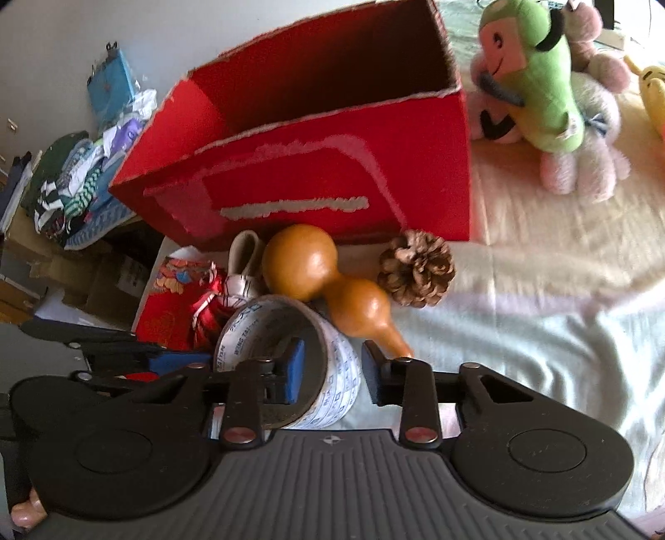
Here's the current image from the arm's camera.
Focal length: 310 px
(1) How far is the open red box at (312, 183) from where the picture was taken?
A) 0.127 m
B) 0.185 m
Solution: B
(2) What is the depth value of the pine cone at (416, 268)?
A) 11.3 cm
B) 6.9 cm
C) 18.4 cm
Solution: C
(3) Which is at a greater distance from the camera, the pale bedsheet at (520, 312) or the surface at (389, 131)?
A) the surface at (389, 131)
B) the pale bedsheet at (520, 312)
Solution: B
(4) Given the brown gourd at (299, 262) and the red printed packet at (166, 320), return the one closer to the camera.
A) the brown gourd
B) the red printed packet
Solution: A
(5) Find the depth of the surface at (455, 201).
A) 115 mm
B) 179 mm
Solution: B
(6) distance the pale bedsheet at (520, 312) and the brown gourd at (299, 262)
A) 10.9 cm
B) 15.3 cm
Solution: B
